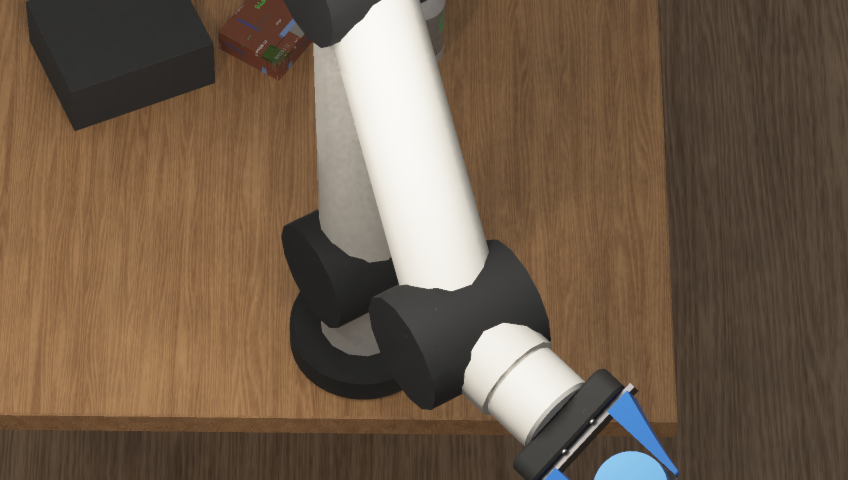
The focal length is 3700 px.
How far from the camera would you say the box at (264, 37) is? Tell me briefly. It's 3.73 m away.
From where this photo was taken, how far away is point (294, 257)? Tell me briefly. Point (294, 257) sits about 3.43 m away.
Tell me the distance from the viewpoint to point (516, 231). Tell me briefly. That's 3.64 m.
How far does point (169, 34) lie from the point of view of this shot? Tell me briefly. About 3.68 m.
Tell me the distance from the viewpoint to point (132, 262). Tell me briefly. Close to 3.61 m.
